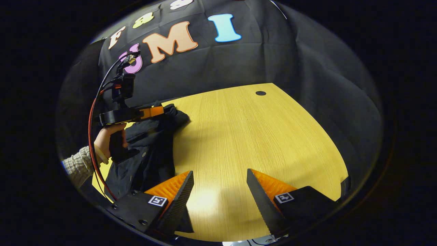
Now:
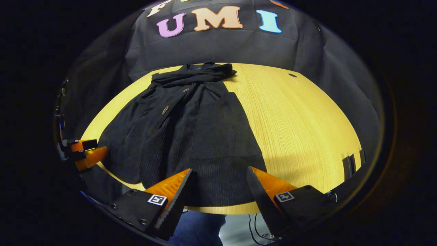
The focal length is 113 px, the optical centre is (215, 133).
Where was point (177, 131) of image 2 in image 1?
hidden
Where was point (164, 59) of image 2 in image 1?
[137, 98]
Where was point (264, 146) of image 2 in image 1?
[192, 215]
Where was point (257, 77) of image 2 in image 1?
[212, 116]
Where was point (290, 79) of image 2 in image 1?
[255, 104]
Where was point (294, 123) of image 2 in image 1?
[229, 191]
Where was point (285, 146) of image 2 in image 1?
[211, 216]
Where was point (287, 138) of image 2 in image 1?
[215, 209]
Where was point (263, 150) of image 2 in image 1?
[191, 218]
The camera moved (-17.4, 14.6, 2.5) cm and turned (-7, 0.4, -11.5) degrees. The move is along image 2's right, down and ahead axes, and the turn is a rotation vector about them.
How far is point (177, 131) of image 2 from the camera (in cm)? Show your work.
In image 1: hidden, so can't triangulate
Estimated depth: about 21.0 cm
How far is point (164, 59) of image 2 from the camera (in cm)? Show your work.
In image 1: (137, 98)
Lens distortion: too large to triangulate
Estimated depth: about 70.1 cm
